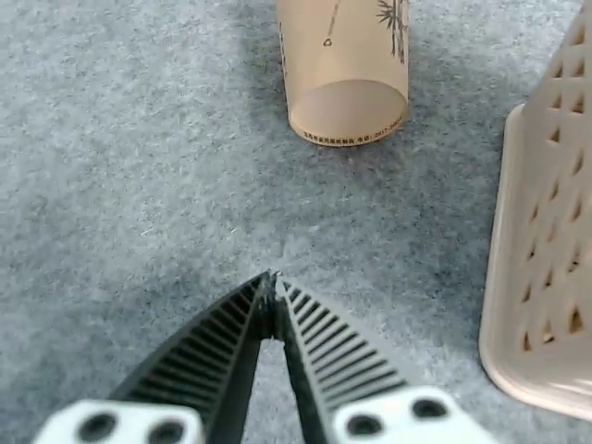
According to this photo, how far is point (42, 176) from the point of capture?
223 mm

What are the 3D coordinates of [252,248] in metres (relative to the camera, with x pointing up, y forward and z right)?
(-0.013, 0.194, -0.020)

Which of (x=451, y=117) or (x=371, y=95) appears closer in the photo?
(x=371, y=95)

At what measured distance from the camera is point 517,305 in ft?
0.52

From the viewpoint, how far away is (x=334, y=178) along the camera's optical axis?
0.683 ft

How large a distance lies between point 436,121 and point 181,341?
17.7 centimetres

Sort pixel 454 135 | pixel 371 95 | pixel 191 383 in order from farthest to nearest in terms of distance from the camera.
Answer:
pixel 454 135, pixel 371 95, pixel 191 383

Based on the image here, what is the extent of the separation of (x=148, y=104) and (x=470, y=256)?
0.19 meters

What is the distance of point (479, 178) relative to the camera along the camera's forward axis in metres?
0.20

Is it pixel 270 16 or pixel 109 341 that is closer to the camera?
pixel 109 341

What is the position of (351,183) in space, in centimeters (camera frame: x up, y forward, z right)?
(1.9, 20.6, 2.7)

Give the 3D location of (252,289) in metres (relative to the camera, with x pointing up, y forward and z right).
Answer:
(-0.020, 0.124, -0.013)

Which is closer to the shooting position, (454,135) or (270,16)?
(454,135)

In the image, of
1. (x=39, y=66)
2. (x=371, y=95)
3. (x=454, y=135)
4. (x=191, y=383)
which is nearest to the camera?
(x=191, y=383)

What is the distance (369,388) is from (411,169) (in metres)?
0.14

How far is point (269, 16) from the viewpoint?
0.27m

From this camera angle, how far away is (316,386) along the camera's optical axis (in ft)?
0.28

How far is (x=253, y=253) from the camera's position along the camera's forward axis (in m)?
0.19

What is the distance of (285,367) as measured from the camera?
0.553ft

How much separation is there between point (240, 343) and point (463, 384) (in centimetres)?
10.4

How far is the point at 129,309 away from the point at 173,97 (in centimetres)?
12.4

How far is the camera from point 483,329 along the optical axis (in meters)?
0.17
